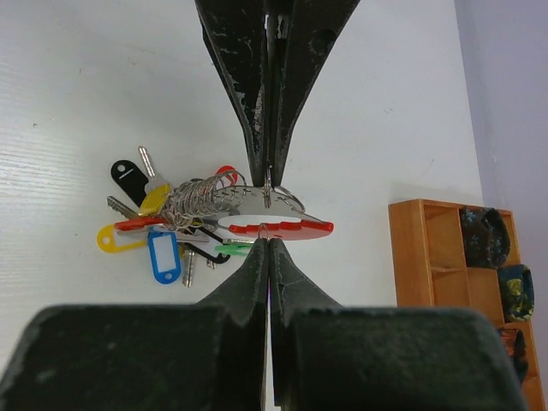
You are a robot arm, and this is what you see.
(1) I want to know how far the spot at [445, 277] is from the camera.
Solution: 18.0 in
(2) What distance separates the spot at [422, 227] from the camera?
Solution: 15.8 in
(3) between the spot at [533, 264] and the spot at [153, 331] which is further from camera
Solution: The spot at [533, 264]
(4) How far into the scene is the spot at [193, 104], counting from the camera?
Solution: 12.5 in
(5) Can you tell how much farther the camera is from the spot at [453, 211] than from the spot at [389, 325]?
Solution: 16.7 in
